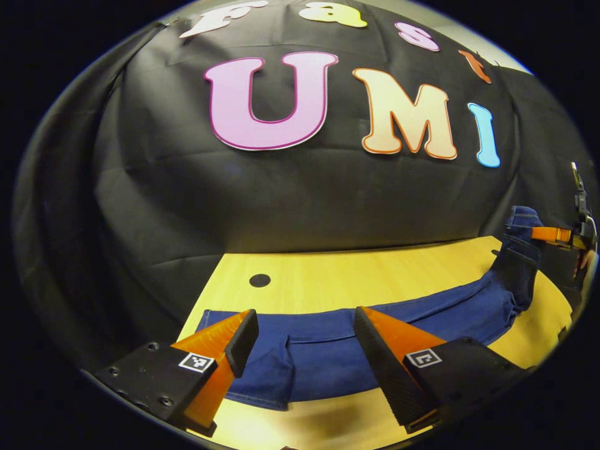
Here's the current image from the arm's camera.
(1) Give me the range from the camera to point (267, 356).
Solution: Close to 24.3 cm.
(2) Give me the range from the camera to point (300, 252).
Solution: Close to 60.0 cm.
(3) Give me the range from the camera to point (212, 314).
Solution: Close to 34.0 cm.
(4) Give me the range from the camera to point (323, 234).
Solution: Close to 56.1 cm.
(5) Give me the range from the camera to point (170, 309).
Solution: Close to 63.3 cm.
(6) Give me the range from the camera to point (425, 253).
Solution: Close to 55.2 cm.
